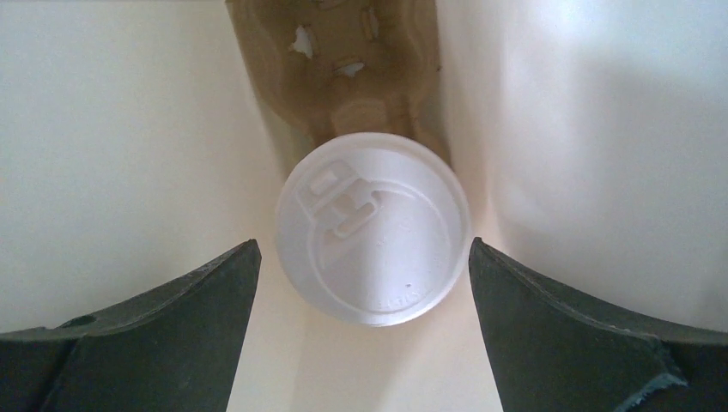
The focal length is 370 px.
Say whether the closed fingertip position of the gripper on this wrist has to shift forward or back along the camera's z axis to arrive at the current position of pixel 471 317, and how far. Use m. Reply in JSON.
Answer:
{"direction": "forward", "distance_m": 0.034}

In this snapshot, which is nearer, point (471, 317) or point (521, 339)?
point (521, 339)

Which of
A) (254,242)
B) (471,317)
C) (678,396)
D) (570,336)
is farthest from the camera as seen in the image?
(471,317)

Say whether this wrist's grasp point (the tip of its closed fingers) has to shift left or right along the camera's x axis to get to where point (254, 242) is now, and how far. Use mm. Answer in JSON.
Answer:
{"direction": "left", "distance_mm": 41}

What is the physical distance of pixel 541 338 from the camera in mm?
88

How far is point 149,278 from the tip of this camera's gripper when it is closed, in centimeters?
11.8

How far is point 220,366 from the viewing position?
10.8 cm

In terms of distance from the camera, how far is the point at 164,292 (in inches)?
3.65

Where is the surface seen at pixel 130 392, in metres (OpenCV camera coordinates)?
(-0.043, 0.034, 0.067)

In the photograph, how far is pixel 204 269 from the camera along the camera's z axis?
10.9 centimetres

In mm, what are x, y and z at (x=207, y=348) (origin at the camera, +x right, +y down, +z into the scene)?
(-43, 38, 99)

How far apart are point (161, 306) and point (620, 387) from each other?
0.091 meters

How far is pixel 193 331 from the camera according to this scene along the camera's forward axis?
91 millimetres

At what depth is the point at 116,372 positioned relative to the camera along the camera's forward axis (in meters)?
0.063

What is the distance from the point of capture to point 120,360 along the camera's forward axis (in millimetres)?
64

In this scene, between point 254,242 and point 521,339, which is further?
point 254,242

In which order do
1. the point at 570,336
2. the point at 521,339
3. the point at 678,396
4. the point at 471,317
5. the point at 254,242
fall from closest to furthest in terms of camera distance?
1. the point at 678,396
2. the point at 570,336
3. the point at 521,339
4. the point at 254,242
5. the point at 471,317

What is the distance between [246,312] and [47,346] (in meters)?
0.083

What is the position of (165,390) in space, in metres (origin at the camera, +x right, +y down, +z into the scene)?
(-0.043, 0.039, 0.078)

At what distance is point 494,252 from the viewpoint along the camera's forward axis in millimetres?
126

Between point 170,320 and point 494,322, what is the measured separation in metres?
0.093

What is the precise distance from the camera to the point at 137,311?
0.260ft

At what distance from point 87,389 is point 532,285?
0.314ft

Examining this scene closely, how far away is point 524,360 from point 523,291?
18 millimetres

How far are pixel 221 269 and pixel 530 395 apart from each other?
9.1 cm

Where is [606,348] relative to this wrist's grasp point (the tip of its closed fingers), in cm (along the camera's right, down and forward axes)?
(4.4, 0.8, -8.5)

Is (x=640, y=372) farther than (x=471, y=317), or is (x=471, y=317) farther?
(x=471, y=317)
